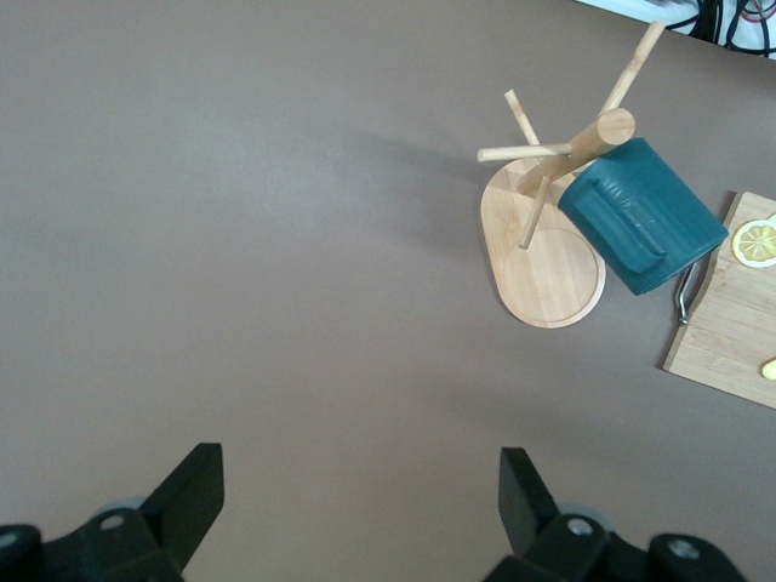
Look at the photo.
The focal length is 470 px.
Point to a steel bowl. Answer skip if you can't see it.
skip
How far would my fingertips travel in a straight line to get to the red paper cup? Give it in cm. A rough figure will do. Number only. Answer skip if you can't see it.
skip
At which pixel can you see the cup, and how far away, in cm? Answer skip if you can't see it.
640,214, 33 cm
